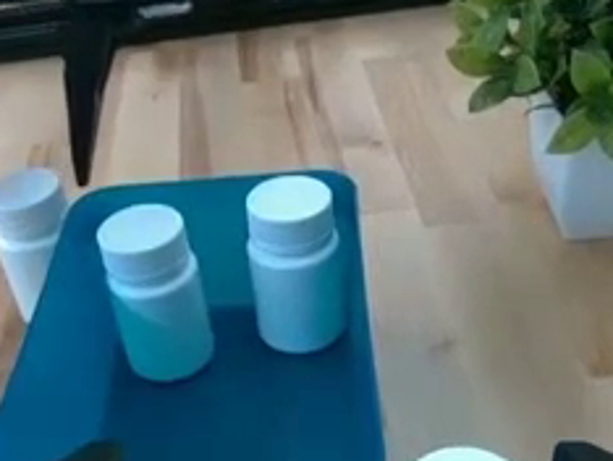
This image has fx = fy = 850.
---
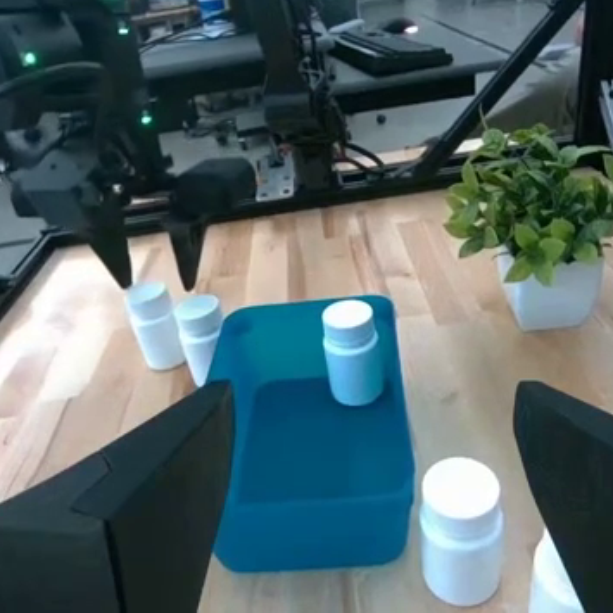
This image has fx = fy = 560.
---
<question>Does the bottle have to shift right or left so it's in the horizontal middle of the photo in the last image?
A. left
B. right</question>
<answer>A</answer>
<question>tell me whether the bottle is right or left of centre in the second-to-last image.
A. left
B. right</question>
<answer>A</answer>
